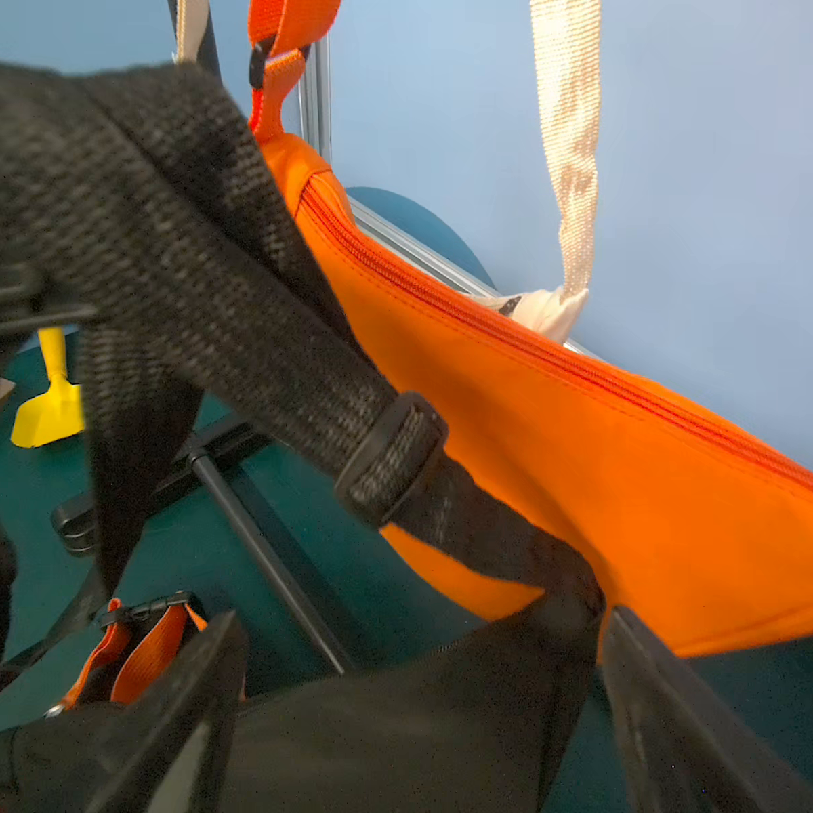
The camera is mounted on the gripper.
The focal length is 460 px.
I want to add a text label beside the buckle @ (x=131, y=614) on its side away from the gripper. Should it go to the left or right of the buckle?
Left
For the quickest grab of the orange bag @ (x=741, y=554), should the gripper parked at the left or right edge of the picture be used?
Right
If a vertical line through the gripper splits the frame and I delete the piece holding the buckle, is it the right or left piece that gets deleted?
Left
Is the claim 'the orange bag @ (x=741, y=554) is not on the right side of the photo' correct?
No
